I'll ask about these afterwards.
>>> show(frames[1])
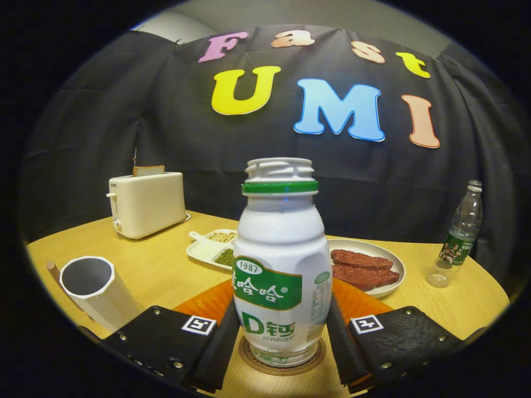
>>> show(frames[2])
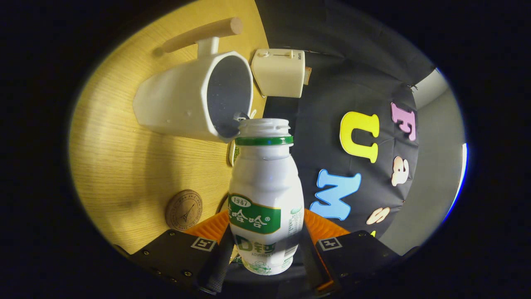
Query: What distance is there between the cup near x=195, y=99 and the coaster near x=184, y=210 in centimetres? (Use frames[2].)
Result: They're about 23.6 centimeters apart.
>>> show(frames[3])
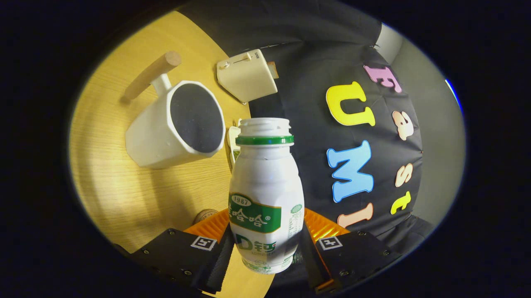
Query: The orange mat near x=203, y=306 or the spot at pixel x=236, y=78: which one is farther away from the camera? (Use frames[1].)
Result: The spot at pixel x=236, y=78, I'd say.
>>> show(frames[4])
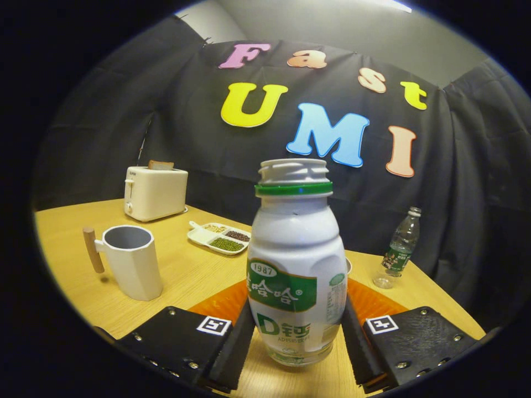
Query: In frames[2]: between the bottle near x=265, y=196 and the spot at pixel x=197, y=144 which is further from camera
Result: The spot at pixel x=197, y=144.
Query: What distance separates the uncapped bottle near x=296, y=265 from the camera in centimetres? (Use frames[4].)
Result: I'd estimate 7.4 centimeters.
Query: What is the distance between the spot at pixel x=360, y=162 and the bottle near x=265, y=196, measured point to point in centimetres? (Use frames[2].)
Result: About 83.2 centimeters apart.
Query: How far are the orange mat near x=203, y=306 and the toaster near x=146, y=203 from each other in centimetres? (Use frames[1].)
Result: The distance is about 40.4 centimeters.
